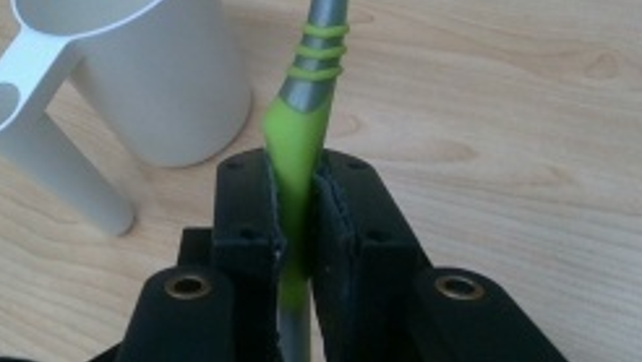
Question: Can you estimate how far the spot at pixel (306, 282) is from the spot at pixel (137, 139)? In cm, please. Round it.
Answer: 16 centimeters

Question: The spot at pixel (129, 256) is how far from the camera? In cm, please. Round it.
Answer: 25 centimeters

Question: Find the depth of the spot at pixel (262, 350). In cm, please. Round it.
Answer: 8 centimeters

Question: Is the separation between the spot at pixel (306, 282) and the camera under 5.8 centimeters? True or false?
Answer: false

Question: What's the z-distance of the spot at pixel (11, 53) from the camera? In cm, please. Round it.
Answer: 18 centimeters

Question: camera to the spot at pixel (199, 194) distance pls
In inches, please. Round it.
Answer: 10 inches

